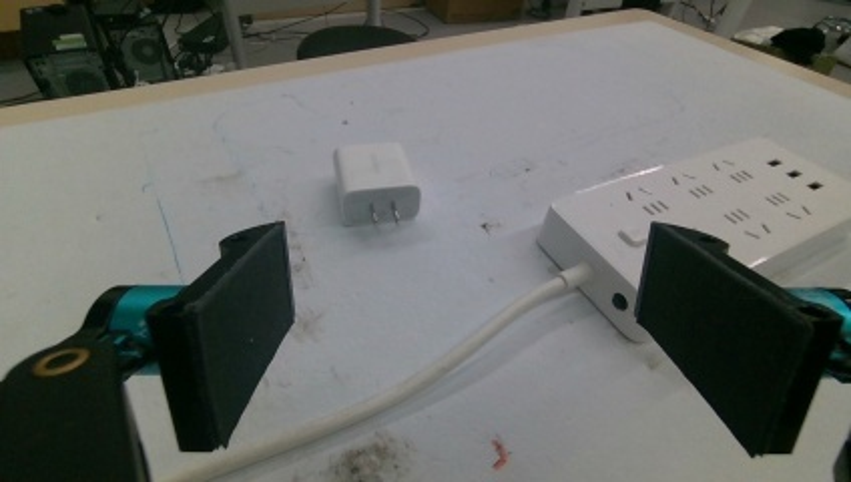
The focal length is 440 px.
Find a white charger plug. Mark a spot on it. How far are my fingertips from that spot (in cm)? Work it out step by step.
Where the fingertips would meet: at (465, 265), depth ≈ 11.2 cm
White charger plug: at (376, 185), depth ≈ 25.1 cm
Forward = object depth - fingertip depth = 25.1 - 11.2 = 13.9 cm
Right of the fingertips ≈ -3.8 cm
Down from the fingertips ≈ -3.8 cm
Total distance = √(forward² + right² + down²) = √(13.9² + (-3.8)² + (-3.8)²) = 14.9 cm
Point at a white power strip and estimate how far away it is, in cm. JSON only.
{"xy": [745, 193], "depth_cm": 27.4}
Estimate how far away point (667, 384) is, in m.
0.202
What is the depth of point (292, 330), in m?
0.207
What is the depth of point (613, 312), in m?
0.222
